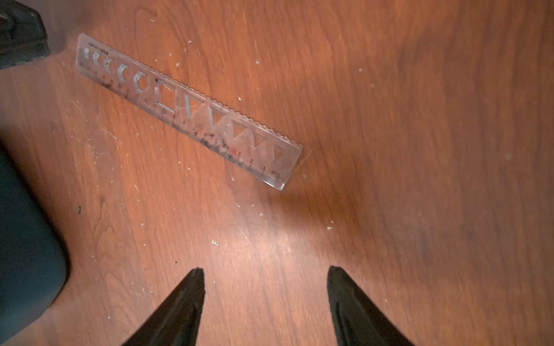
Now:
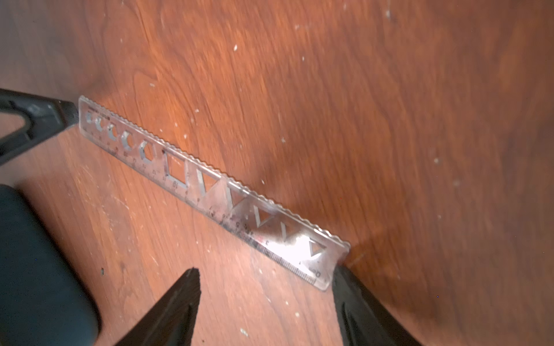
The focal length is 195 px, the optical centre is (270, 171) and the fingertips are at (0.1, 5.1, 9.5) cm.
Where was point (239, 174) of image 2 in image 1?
[221, 94]
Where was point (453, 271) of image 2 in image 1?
[371, 154]
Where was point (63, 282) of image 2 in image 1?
[34, 227]
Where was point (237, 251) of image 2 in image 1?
[214, 164]
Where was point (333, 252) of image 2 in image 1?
[291, 153]
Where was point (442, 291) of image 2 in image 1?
[364, 171]
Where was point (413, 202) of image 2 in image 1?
[345, 104]
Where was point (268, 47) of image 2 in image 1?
out of view
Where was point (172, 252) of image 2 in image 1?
[154, 176]
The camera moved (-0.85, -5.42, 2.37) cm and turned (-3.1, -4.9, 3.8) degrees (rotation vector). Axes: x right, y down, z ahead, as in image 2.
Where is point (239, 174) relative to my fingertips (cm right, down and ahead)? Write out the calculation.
In image 1: (221, 94)
Lens distortion: small
Without the rotation = (221, 94) rotated by (3.1, 4.9, -3.8) degrees = (232, 86)
Shift in y = 86 - 174 = -88 px
Pixels from centre = 86 - 171 = -85 px
Depth = (focal length * move down - pixels from centre * move ahead) / shift = (195 * (-5.42) - (-85) * 2.37) / (-88) = (-1056.9 - (-201.45)) / (-88) = -855.45 / (-88) = 9.7 cm
Right of the camera = (x - centre x) * depth / focal length = (239 - 270) * 9.7 / 195 = -1.5 cm
Down from the camera = (y - centre y) * depth / focal length = (174 - 171) * 9.7 / 195 = 0.1 cm
From the fingertips = (right, down, depth) - fingertips = (-1.5, 0.1, 9.7) - (0.1, 5.1, 9.5) = (-1.6, -5.0, 0.2) cm
Between the fingers? no
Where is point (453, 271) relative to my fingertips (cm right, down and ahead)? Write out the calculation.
In image 1: (371, 154)
Lens distortion: small
Without the rotation = (371, 154) rotated by (3.1, 4.9, -3.8) degrees = (392, 135)
Shift in y = 135 - 271 = -136 px
Pixels from centre = 135 - 171 = -36 px
Depth = (focal length * move down - pixels from centre * move ahead) / shift = (195 * (-5.42) - (-36) * 2.37) / (-136) = (-1056.9 - (-85.32)) / (-136) = -971.58 / (-136) = 7.1 cm
Right of the camera: about 6.7 cm
Down from the camera: about 3.5 cm
From the fingertips = (right, down, depth) - fingertips = (6.7, 3.5, 7.1) - (0.1, 5.1, 9.5) = (6.6, -1.6, -2.4) cm
Between the fingers? no
